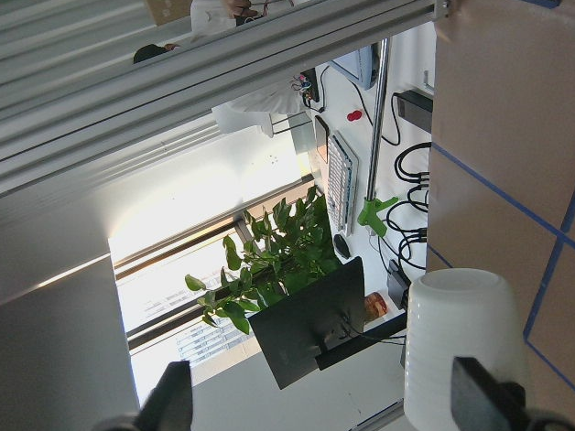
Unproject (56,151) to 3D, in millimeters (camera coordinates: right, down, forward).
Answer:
(-223, -62, 409)

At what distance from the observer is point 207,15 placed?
4.596ft

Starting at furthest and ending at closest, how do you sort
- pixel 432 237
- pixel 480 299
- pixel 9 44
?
pixel 9 44
pixel 432 237
pixel 480 299

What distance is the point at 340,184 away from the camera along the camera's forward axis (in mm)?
1278

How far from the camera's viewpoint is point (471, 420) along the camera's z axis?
0.423ft

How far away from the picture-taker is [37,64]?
9.440ft

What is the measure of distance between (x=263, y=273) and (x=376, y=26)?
107.37 inches

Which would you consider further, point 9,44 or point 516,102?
point 9,44

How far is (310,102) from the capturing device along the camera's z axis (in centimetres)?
127.5

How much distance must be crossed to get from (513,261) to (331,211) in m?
0.930

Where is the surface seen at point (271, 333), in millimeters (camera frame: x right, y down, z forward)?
(-40, 295, 1066)

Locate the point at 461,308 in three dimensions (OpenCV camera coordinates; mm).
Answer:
(102, 55, 250)

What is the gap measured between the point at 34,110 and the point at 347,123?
841mm

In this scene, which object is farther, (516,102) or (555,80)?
(516,102)

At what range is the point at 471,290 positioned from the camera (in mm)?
256

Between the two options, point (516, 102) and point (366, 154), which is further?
point (366, 154)

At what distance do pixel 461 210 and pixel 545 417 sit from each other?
60.8 cm

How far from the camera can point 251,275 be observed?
303.3 centimetres

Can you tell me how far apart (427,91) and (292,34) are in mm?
387

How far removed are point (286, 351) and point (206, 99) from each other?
87.0 cm

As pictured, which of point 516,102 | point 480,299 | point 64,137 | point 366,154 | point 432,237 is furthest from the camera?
point 366,154

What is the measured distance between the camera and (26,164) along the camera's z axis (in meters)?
0.405

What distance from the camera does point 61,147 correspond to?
1.344ft
